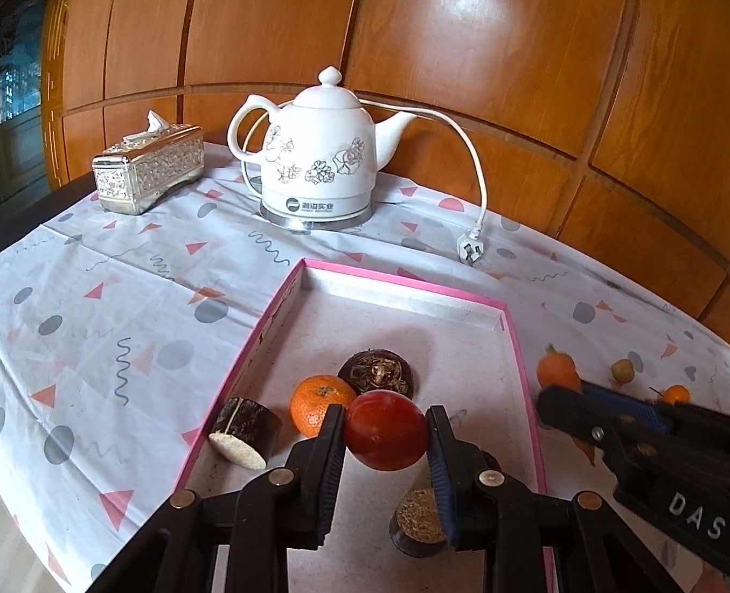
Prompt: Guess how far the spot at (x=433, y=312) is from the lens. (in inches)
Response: About 11.3 inches

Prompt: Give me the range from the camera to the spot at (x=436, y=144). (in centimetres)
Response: About 45.5 centimetres

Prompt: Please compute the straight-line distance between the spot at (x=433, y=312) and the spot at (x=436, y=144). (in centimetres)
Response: About 30.1 centimetres

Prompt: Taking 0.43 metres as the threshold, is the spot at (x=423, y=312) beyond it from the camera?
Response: No

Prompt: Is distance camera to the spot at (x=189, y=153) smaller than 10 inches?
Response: No

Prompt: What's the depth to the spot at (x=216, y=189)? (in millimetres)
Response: About 463 millimetres

